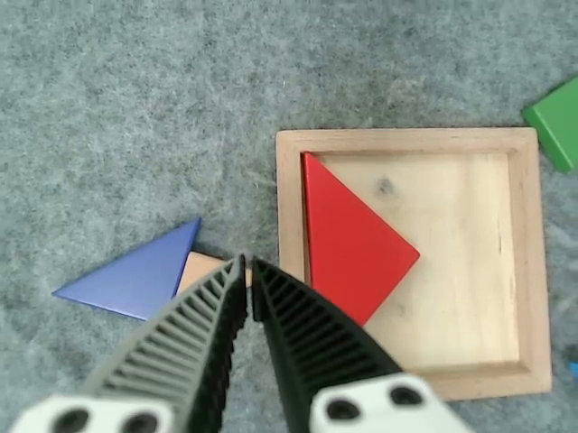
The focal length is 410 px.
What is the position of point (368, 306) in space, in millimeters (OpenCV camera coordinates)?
(34, 36, 160)

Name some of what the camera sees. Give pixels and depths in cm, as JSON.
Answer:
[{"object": "red triangle", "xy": [349, 240], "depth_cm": 15.9}, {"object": "tray", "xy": [289, 225], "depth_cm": 16.0}]

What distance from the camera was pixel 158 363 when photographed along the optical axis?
86 mm

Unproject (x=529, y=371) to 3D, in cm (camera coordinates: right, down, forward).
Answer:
(9.9, 6.3, 16.4)

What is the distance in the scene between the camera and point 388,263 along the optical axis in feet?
0.524

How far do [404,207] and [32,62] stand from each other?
0.156m

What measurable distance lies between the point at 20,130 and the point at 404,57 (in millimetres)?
154

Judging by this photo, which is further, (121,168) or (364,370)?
(121,168)

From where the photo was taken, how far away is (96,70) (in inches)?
6.34

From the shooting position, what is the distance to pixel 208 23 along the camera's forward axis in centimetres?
16.4

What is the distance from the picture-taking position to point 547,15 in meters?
0.171

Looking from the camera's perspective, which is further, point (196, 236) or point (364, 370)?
point (196, 236)

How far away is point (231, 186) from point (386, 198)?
0.063 m

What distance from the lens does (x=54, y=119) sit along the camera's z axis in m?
0.160

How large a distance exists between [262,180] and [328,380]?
0.096 metres

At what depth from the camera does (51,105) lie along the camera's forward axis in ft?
0.524

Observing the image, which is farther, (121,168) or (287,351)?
(121,168)

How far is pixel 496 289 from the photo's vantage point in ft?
0.554
